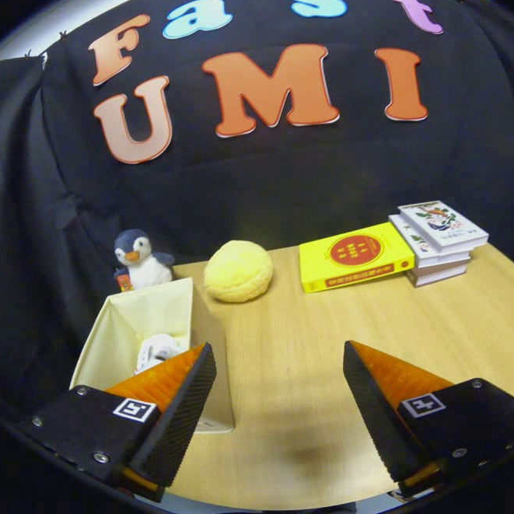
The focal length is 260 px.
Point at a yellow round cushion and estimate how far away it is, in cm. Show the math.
Pixel: (238, 270)
Endpoints: (204, 271), (273, 271)
Size in the image = 273 - 204 = 69 px
True size ~ 15.8 cm
Depth = focal length * true size / size in the image = 260 * 15.8 / 69 = 59.5 cm
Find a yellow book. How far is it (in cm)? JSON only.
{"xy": [354, 259], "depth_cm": 58.3}
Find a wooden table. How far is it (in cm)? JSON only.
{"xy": [393, 327], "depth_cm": 43.9}
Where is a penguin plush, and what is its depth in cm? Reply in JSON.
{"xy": [141, 259], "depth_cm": 60.2}
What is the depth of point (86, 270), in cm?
83.4
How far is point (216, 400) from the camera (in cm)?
29.3
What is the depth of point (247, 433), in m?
0.29
